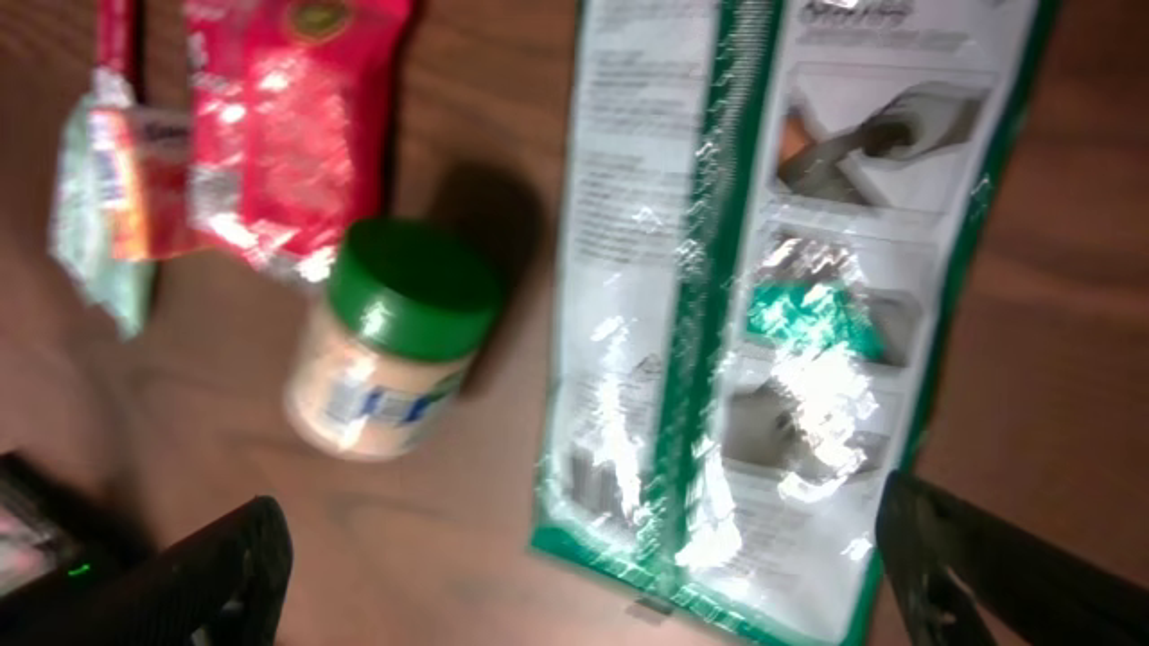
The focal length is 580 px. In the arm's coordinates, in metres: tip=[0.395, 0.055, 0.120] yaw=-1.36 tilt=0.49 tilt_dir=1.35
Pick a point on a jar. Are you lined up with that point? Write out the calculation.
Jar: at (404, 311)
Going straight down, the gripper lands at: (727, 348)
Error right in the image ≈ -0.104 m
Error up in the image ≈ 0.011 m
Image right, in the arm's axes = (cos(yaw), sin(yaw)) = (cos(-1.36), sin(-1.36)) = (0.209, -0.978)
Image up, in the arm's axes = (-sin(yaw), cos(yaw)) = (0.978, 0.209)
Move = error right × image right + error up × image up = -0.104 × (0.209, -0.978) + 0.011 × (0.978, 0.209) = (-0.011, 0.104) m
New position = tip + move = (0.395, 0.055) + (-0.011, 0.104) = (0.384, 0.159) m
Length of the move = √((-0.011)² + 0.104²) = 0.105 m
Lined up (within 0.02 m)? 0.105 ≥ 0.02, so no
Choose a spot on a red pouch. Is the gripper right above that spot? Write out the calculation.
Red pouch: at (293, 108)
Going straight down, the gripper lands at: (727, 348)
Error right in the image ≈ -0.180 m
Error up in the image ≈ 0.087 m
Image right, in the arm's axes = (cos(yaw), sin(yaw)) = (cos(-1.36), sin(-1.36)) = (0.209, -0.978)
Image up, in the arm's axes = (-sin(yaw), cos(yaw)) = (0.978, 0.209)
Move = error right × image right + error up × image up = -0.180 × (0.209, -0.978) + 0.087 × (0.978, 0.209) = (0.047, 0.194) m
New position = tip + move = (0.395, 0.055) + (0.047, 0.194) = (0.442, 0.249) m
Length of the move = √(0.047² + 0.194²) = 0.200 m
Lined up (within 0.02 m)? 0.200 ≥ 0.02, so no
